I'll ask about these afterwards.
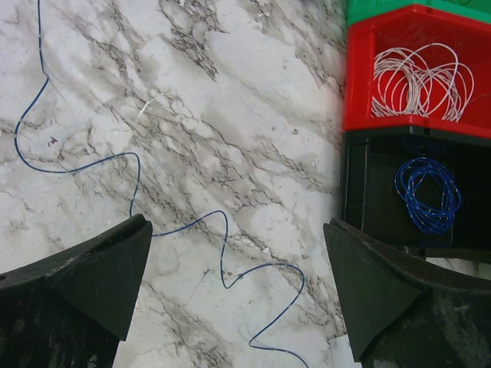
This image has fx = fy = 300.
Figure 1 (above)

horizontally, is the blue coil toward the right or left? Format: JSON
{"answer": "right"}
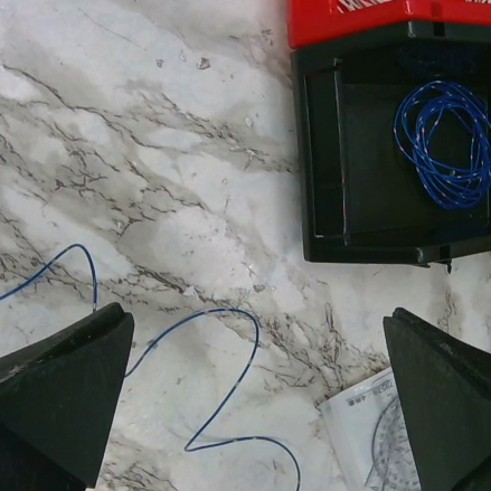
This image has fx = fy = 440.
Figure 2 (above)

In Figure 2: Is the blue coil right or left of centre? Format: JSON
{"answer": "right"}
